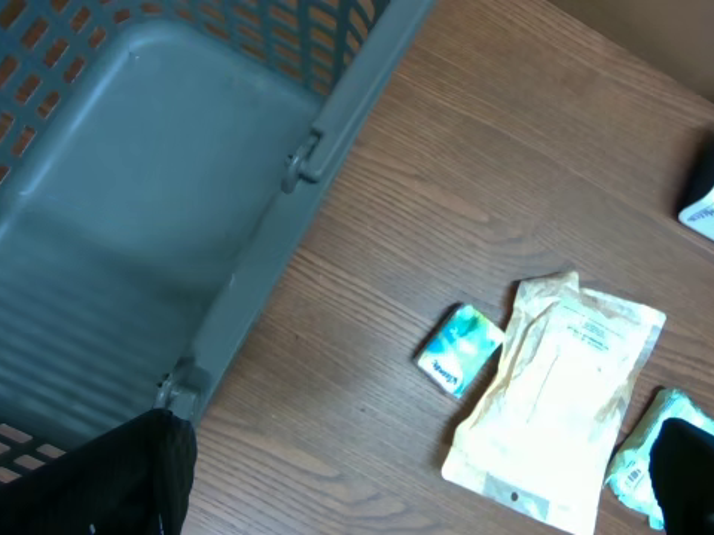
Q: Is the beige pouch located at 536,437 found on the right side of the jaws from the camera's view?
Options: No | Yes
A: Yes
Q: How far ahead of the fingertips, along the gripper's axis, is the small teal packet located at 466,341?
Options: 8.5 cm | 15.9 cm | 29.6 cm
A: 29.6 cm
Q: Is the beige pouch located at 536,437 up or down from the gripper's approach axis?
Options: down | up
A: down
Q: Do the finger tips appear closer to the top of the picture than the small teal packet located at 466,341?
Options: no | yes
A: no
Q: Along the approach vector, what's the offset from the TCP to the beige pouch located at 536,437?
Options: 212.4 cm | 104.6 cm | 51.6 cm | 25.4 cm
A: 25.4 cm
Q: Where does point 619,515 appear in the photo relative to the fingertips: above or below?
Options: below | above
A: below
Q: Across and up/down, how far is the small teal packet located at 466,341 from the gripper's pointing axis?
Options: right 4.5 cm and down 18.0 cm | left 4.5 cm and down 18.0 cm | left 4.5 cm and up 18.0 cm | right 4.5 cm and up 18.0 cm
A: right 4.5 cm and down 18.0 cm
